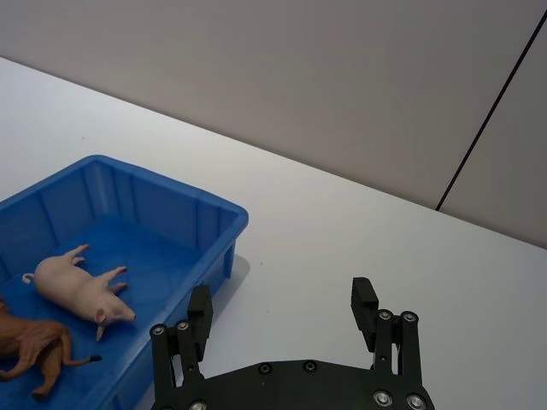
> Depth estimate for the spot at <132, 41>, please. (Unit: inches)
It's about 21.5 inches away.
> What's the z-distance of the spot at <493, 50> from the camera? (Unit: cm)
The camera is 35.6 centimeters from the spot at <493, 50>.
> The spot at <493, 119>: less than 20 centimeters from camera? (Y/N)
N
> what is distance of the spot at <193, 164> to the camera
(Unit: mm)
Around 478 millimeters.
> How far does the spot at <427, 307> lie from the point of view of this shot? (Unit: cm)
Close to 33.2 centimeters.
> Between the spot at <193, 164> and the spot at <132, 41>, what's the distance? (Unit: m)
Around 0.249 meters, point to point.
